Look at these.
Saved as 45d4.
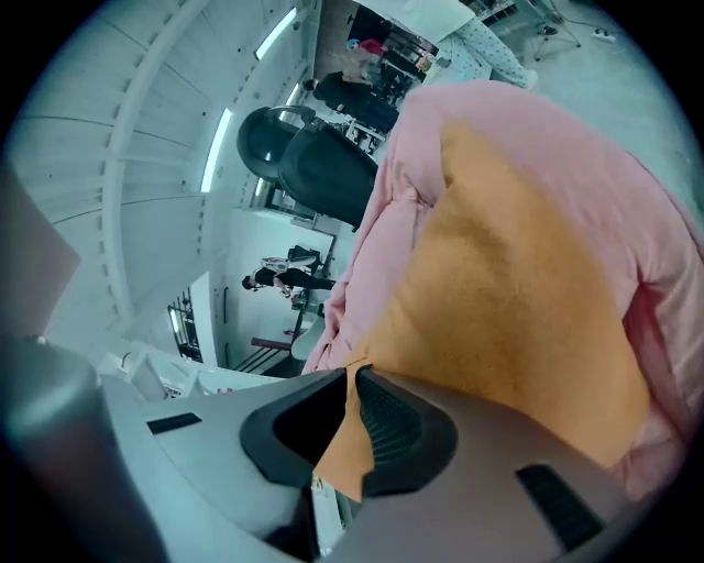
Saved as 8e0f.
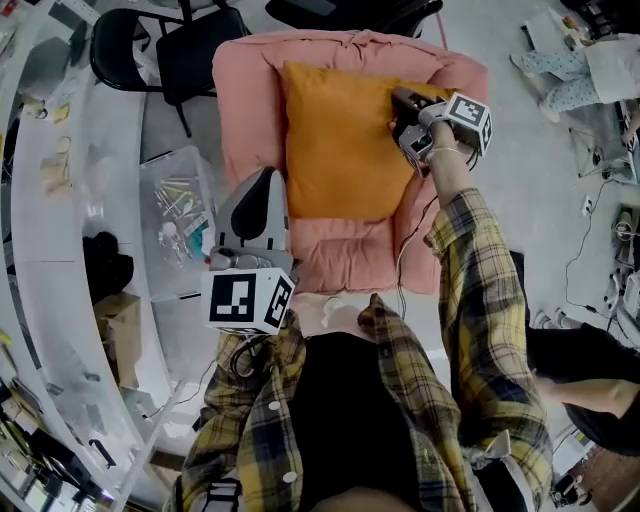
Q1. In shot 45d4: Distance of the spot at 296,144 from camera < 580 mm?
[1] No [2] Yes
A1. 2

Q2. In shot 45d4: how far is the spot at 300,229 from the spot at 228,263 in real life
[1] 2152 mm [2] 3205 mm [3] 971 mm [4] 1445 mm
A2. 1

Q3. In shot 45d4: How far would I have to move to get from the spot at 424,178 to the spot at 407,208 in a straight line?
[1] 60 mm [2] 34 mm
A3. 2

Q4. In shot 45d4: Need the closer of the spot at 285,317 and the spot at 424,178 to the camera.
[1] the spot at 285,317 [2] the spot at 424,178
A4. 2

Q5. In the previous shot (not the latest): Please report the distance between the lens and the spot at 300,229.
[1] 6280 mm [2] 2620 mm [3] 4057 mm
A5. 3

